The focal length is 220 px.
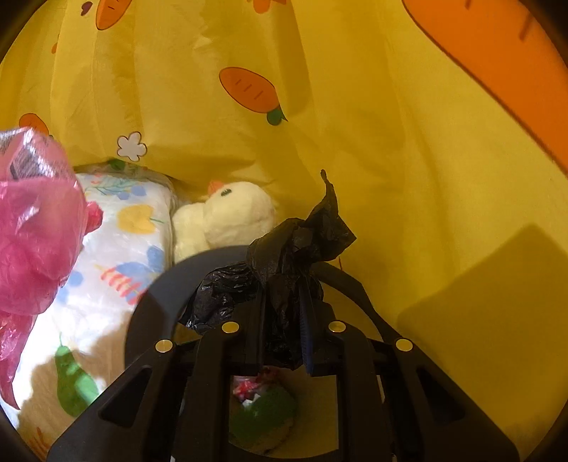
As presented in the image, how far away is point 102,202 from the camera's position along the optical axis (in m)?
0.294

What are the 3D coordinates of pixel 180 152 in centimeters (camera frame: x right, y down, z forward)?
(-19.5, -15.4, 37.2)

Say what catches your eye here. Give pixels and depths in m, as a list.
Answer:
- floral sheet (121, 256): 0.239 m
- crumpled black plastic bag (295, 245): 0.111 m
- black-rimmed bin (142, 320): 0.116 m
- yellow plush duck (227, 217): 0.322 m

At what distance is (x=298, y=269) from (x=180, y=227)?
0.992 feet

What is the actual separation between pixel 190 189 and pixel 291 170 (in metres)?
0.227

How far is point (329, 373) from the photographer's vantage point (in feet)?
0.214

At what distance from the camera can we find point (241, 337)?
0.074 m

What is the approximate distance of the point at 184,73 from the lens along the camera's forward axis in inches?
11.96

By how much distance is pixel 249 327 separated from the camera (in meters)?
0.080

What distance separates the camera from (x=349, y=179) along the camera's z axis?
19.2 cm

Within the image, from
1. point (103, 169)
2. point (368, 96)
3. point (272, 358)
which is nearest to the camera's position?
point (272, 358)

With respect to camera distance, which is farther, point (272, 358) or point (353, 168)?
point (353, 168)

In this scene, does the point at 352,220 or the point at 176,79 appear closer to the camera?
the point at 352,220

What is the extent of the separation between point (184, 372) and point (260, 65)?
433 mm

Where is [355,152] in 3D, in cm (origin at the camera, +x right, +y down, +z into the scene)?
(6.5, -7.0, 17.7)

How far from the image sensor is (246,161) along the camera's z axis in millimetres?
459

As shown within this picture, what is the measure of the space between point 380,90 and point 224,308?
19.3cm

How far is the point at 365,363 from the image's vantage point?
5.8cm
